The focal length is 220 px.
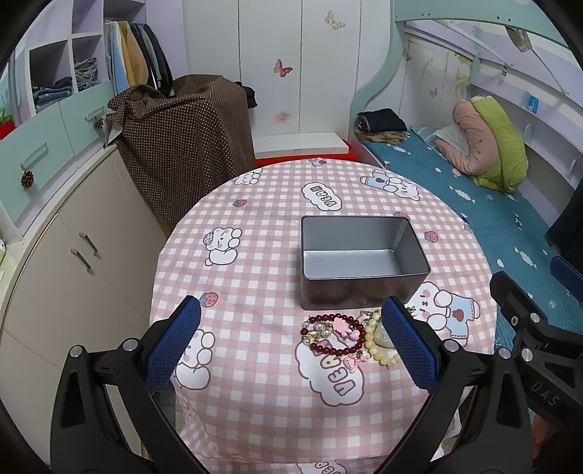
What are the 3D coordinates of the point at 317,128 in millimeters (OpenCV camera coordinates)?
(186, -768, 1488)

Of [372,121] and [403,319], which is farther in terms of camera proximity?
[372,121]

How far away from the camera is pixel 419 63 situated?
3.615 ft

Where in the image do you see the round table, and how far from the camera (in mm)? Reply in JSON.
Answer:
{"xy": [254, 276], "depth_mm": 295}

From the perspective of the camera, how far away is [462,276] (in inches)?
10.82

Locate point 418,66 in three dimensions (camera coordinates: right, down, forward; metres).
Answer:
(0.950, -1.262, 1.123)

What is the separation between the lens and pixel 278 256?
1.046ft

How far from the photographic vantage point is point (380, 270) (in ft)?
0.963

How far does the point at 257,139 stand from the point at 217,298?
1386mm

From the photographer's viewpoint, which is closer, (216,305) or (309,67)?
(216,305)

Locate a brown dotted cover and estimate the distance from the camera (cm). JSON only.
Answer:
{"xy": [182, 145], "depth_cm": 73.5}

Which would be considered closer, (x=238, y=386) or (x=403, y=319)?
(x=403, y=319)

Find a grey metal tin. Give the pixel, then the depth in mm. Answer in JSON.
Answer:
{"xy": [364, 255], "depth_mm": 314}

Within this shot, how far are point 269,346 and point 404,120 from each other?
1.849 metres

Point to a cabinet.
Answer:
(73, 255)

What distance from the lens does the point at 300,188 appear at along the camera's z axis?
0.439m

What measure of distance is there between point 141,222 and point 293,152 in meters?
0.941

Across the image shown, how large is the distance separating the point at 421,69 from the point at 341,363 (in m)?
1.914

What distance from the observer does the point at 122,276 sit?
689mm

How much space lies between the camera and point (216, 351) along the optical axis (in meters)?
0.220

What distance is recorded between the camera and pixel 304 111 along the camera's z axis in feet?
4.572
